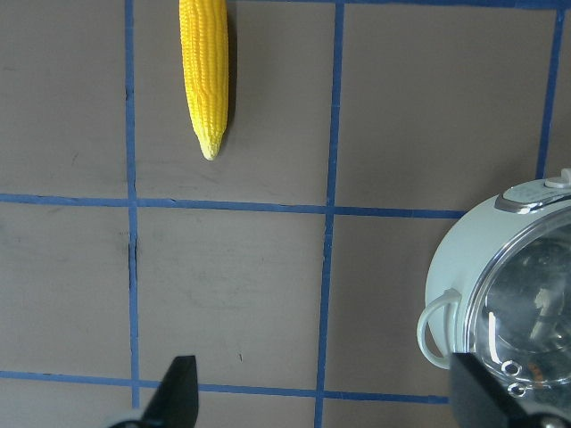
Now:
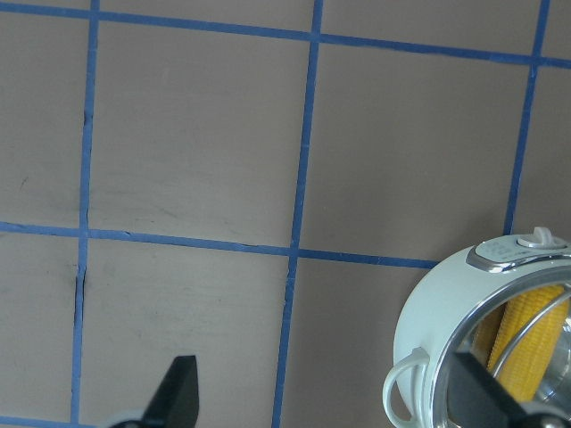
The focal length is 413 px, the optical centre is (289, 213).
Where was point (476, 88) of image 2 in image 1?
[502, 37]
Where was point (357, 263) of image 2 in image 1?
[391, 217]
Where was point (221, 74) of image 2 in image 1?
[251, 42]
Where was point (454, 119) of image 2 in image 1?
[481, 70]
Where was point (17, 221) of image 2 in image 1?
[71, 195]
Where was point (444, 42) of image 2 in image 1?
out of view
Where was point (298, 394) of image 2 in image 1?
[340, 344]
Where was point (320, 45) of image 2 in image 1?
[346, 5]
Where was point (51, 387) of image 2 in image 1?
[112, 346]
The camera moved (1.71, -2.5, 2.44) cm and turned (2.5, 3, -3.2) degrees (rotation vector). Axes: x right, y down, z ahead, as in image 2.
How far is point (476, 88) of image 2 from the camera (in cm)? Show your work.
Match in image 1: (502, 37)
Lens distortion: small
With the camera's turn undone = (502, 37) rotated by (-2.5, -3, 3.2) degrees = (481, 73)
Shift in y = 73 − 88 = -15 px
Pixels from centre = 73 − 213 = -140 px
Depth = (focal length × move down − pixels from centre × move ahead) / shift = (413 × (-2.5) − (-140) × 2.44) / (-15) = (-1032.5 − (-341.6)) / (-15) = -690.9 / (-15) = 46.1 cm
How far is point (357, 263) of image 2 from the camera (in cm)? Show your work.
Match in image 1: (391, 217)
Lens distortion: small
With the camera's turn undone = (391, 217) rotated by (-2.5, -3, 3.2) degrees = (368, 240)
Shift in y = 240 − 263 = -23 px
Pixels from centre = 240 − 213 = 27 px
Depth = (focal length × move down − pixels from centre × move ahead) / shift = (413 × (-2.5) − 27 × 2.44) / (-23) = (-1032.5 − 65.88) / (-23) = -1098.38 / (-23) = 47.8 cm
